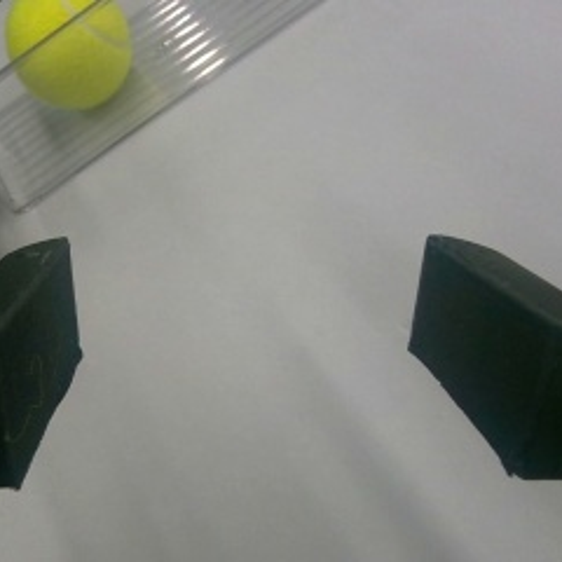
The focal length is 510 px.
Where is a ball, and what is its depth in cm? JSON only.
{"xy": [69, 48], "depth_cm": 24.8}
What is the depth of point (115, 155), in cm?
28.7
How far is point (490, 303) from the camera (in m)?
0.083
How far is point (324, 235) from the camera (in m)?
0.220
